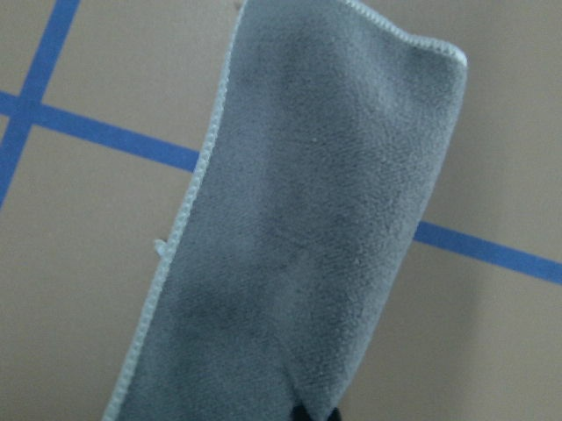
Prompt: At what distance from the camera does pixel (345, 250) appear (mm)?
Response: 167 millimeters.

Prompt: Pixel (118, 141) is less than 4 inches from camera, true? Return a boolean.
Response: False

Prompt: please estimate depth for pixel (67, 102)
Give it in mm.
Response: 181 millimeters.

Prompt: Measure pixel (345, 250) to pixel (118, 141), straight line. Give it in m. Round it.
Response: 0.11 meters.

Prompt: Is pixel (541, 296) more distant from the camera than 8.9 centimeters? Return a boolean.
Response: True

